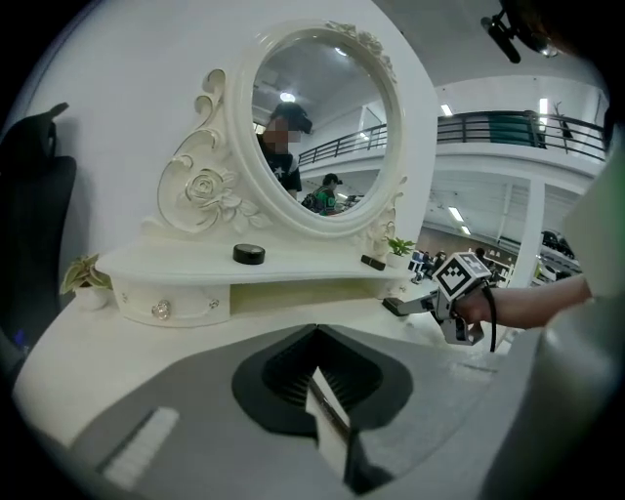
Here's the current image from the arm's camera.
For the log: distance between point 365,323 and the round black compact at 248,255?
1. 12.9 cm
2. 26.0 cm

2

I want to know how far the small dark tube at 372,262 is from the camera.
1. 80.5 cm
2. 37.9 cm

2

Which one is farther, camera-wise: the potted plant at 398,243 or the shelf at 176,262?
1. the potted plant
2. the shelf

1

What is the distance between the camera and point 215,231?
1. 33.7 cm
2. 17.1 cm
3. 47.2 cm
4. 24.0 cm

4

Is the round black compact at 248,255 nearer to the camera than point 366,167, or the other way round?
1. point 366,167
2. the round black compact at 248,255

2

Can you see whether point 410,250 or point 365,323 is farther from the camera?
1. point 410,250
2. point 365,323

1

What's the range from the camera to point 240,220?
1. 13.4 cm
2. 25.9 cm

2

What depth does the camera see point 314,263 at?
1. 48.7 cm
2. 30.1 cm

2

